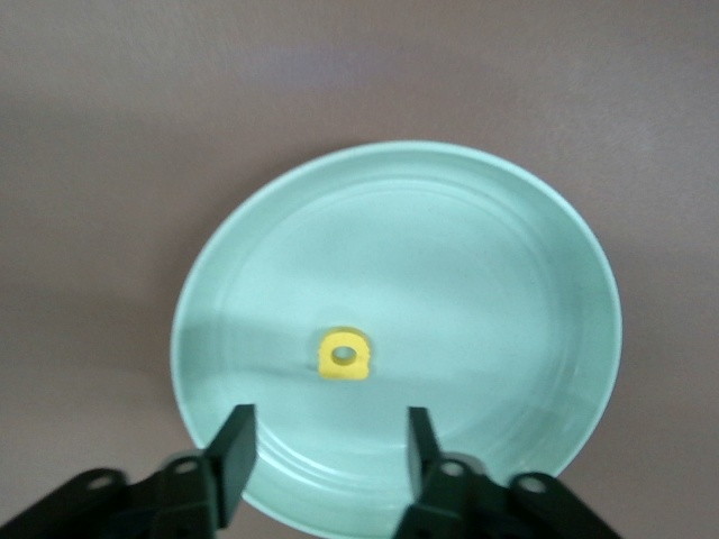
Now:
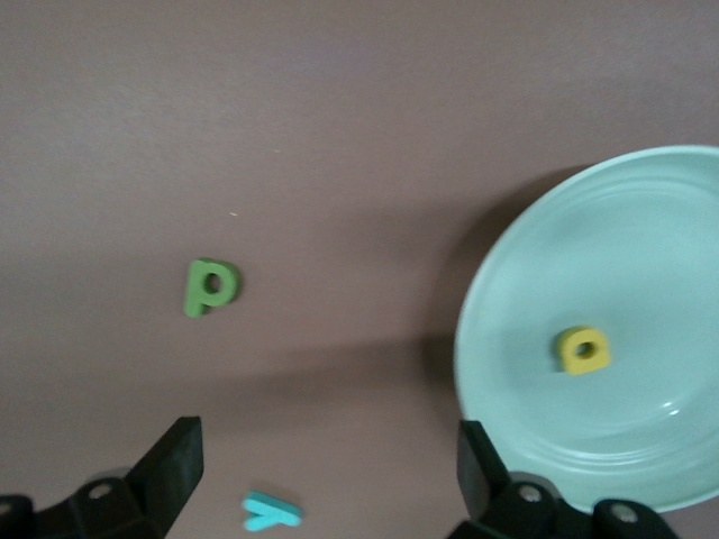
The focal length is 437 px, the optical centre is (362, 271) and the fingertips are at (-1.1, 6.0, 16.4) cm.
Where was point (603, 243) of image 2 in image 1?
[399, 242]
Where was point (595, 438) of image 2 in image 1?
[339, 453]
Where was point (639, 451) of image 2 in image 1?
[376, 478]
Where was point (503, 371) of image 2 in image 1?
[249, 350]
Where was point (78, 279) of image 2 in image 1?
out of view
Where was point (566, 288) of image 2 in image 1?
[346, 279]
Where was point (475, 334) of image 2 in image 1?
[214, 309]
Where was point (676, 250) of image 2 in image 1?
[476, 278]
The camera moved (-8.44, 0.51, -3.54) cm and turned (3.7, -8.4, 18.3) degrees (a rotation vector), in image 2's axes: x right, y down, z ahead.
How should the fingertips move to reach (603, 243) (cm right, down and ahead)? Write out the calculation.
Same point in image 1: (399, 242)
Lens distortion: small
Without the rotation = (399, 242) rotated by (-3.7, 8.4, -18.3) degrees = (457, 249)
Disparity in x = 457 − 603 = -146 px
Pixels from centre = 457 − 362 = 95 px
Depth = (focal length × move right − pixels from centre × move ahead) ÷ disparity = (437 × (-8.44) − 95 × (-3.54)) ÷ (-146) = (-3688.28 − (-336.3)) ÷ (-146) = -3351.98 ÷ (-146) = 23.0 cm
Right of the camera ≈ 12.9 cm
Down from the camera ≈ -1.5 cm
Offset = (right, down, depth) − fingertips = (12.9, -1.5, 23.0) − (-1.1, 6.0, 16.4) = (14.0, -7.5, 6.6) cm
If I closed now, would that point be between the fingertips? no
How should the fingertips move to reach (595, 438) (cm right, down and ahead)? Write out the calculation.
Same point in image 1: (339, 453)
Lens distortion: small
Without the rotation = (339, 453) rotated by (-3.7, 8.4, -18.3) degrees = (468, 477)
Disparity in x = 468 − 595 = -127 px
Pixels from centre = 468 − 362 = 106 px
Depth = (focal length × move right − pixels from centre × move ahead) ÷ disparity = (437 × (-8.44) − 106 × (-3.54)) ÷ (-127) = (-3688.28 − (-375.24)) ÷ (-127) = -3313.04 ÷ (-127) = 26.1 cm
Right of the camera ≈ 14.1 cm
Down from the camera ≈ 10.1 cm
Offset = (right, down, depth) − fingertips = (14.1, 10.1, 26.1) − (-1.1, 6.0, 16.4) = (15.2, 4.1, 9.7) cm
If I closed now, would that point be between the fingertips? no
